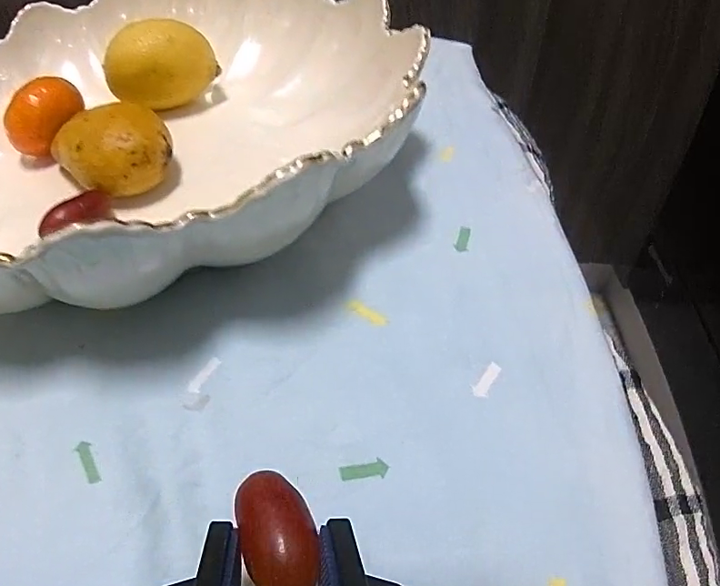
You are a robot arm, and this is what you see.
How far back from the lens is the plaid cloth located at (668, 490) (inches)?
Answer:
Along the camera's viewing axis, the plaid cloth located at (668, 490) is 6.8 in out.
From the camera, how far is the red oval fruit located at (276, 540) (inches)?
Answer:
The range from the camera to the red oval fruit located at (276, 540) is 4.0 in.
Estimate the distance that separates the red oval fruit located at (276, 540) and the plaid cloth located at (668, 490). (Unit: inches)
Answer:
A string stretched from the red oval fruit located at (276, 540) to the plaid cloth located at (668, 490) would measure 5.9 in.
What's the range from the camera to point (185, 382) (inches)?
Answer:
Along the camera's viewing axis, point (185, 382) is 7.2 in out.
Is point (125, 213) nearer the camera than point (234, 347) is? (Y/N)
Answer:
N
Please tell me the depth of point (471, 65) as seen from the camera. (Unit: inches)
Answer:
The depth at point (471, 65) is 13.8 in.
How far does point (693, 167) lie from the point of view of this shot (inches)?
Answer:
Looking through the camera, point (693, 167) is about 24.8 in away.
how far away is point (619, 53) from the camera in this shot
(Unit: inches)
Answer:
The depth of point (619, 53) is 23.0 in.
